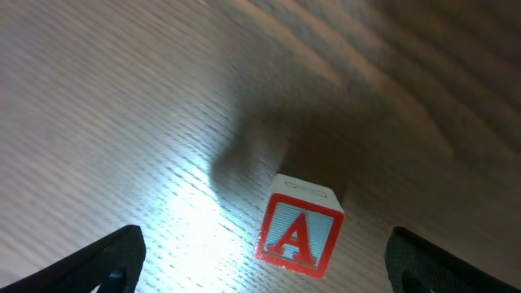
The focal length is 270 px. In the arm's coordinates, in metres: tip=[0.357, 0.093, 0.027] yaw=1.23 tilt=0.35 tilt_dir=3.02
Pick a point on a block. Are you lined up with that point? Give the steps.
Block: pixel (303, 220)
Going straight down, the gripper lands at: (260, 232)
Offset right in the picture ≈ 0.016 m
Offset up in the picture ≈ 0.006 m
Picture right, in the arm's axes = (cos(yaw), sin(yaw)) = (cos(1.23), sin(1.23)) = (0.334, 0.942)
Picture up, in the arm's axes = (-sin(yaw), cos(yaw)) = (-0.942, 0.334)
Move = offset right × picture right + offset up × picture up = 0.016 × (0.334, 0.942) + 0.006 × (-0.942, 0.334) = (0.000, 0.017) m
New position = tip + move = (0.357, 0.093) + (0.000, 0.017) = (0.357, 0.110) m
Length of the move = √(0.000² + 0.017²) = 0.017 m
Lined up (within 0.02 m)? 0.017 < 0.02, so yes
